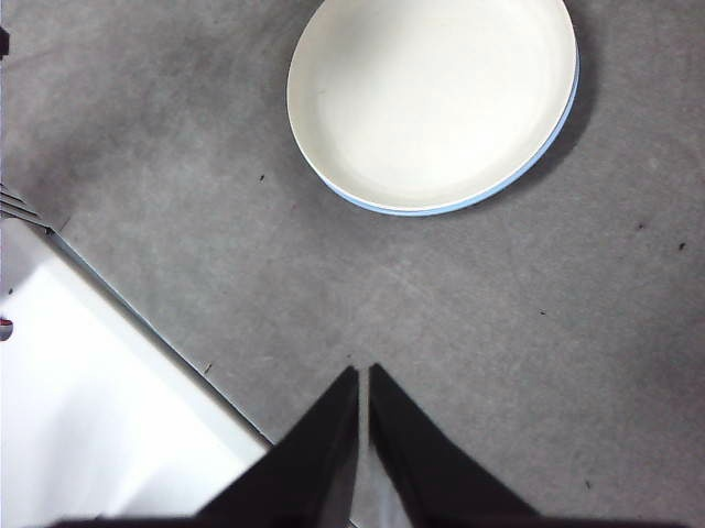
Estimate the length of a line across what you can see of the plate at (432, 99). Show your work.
Real size ≈ 20.1 cm
Edges: (288, 108), (571, 108)
Size in pixels = 571 − 288 = 283 px
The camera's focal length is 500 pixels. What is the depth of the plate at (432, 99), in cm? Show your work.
Depth = focal length × real size ÷ size in pixels = 500 × 20.1 ÷ 283 = 35.5 cm
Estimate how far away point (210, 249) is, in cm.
40.8
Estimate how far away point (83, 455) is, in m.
0.392
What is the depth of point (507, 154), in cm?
33.2
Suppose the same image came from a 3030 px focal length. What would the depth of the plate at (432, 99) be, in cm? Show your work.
Depth = focal length × real size ÷ size in pixels = 3030 × 20.1 ÷ 283 = 215.2 cm
